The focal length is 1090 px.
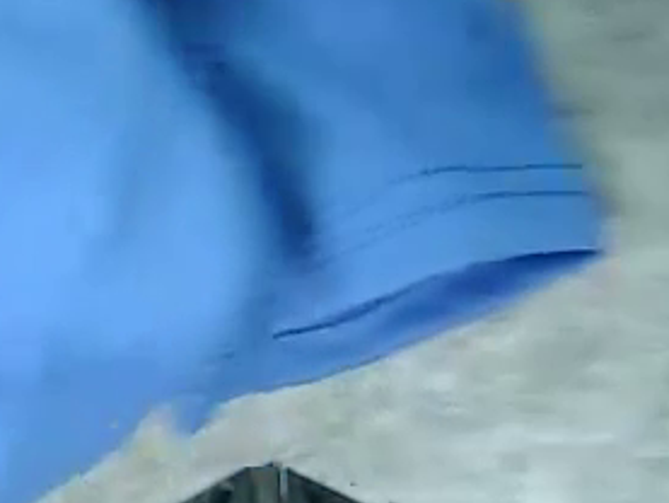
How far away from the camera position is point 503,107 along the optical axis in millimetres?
188

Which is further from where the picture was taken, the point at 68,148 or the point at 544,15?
the point at 544,15

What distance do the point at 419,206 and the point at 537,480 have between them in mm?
65

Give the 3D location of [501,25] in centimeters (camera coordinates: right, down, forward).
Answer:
(2.8, -3.8, 18.6)

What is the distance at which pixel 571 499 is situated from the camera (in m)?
0.210

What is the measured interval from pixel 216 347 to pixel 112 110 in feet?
0.124

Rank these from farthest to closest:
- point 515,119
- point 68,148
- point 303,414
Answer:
point 303,414
point 515,119
point 68,148

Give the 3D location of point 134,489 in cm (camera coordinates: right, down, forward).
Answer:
(-4.0, 4.8, 21.8)

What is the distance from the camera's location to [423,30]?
0.609 ft

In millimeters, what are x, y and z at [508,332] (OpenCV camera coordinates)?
(33, 15, 204)

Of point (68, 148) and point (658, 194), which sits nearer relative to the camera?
point (68, 148)

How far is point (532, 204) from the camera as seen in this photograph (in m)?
0.181

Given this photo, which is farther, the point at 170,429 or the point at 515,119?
the point at 170,429

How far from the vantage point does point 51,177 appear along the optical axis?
0.156 metres

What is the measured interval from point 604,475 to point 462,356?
0.037 meters

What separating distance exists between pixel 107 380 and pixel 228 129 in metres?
0.042

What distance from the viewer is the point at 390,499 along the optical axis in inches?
8.39

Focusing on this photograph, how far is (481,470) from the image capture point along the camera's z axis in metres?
0.210

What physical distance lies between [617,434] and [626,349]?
0.017 metres

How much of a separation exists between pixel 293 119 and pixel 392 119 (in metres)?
0.017

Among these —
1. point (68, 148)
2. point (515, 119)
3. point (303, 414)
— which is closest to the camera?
point (68, 148)

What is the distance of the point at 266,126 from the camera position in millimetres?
184

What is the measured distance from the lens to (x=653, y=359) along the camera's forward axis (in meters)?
0.203
